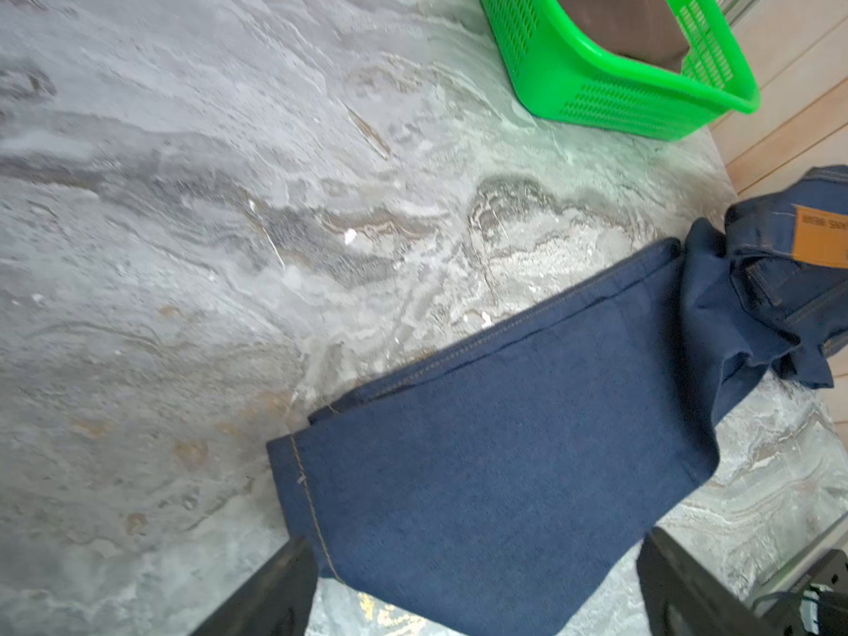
Operator: After a quarter turn to the right, which edge would the green basket located at <577, 83> be closer to, the bottom or top?
Robot: Bottom.
Operator: If the green basket located at <577, 83> were dragged vertically to the bottom of the photo, would the bottom-right quarter contain it?
Robot: Yes.
